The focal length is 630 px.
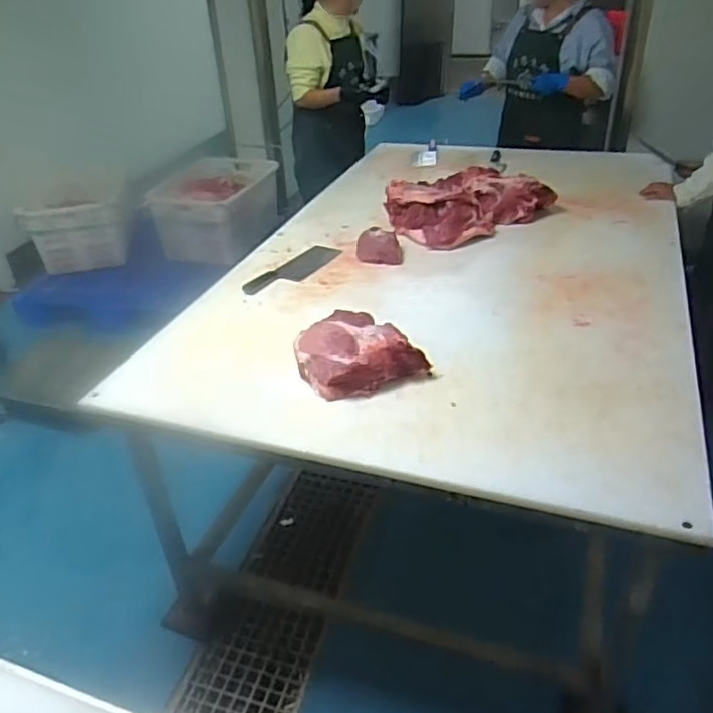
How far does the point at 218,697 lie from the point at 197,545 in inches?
13.79

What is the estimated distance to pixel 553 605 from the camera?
1.486 meters

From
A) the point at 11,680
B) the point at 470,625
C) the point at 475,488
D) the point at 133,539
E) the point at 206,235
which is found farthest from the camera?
the point at 206,235

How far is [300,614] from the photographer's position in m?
1.626

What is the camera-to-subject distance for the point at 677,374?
1.191m

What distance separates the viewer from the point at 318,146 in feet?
7.820

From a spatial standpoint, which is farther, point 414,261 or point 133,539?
point 133,539

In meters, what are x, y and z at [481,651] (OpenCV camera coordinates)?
(0.309, 0.730, 1.555)

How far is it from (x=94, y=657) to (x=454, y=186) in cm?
152.3

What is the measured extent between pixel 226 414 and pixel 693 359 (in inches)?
35.85

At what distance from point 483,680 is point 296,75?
1.977 meters

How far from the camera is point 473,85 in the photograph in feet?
7.305

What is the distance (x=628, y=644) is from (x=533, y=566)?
10.50 inches

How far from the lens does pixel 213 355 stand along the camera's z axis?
1.323 metres

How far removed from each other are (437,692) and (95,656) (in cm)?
85.5

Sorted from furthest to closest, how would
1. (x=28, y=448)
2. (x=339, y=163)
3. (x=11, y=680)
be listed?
(x=339, y=163) > (x=28, y=448) > (x=11, y=680)

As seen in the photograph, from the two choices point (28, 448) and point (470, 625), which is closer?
point (470, 625)

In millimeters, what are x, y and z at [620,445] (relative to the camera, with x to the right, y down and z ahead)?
(455, 153, 1083)

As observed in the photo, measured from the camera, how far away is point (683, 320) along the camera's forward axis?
1.305 meters

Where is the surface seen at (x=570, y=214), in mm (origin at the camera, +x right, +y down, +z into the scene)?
(610, -404, 1786)

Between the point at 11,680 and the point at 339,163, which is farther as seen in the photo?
the point at 339,163

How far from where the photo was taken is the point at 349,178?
7.044 ft

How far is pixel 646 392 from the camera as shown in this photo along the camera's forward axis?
1.179 m
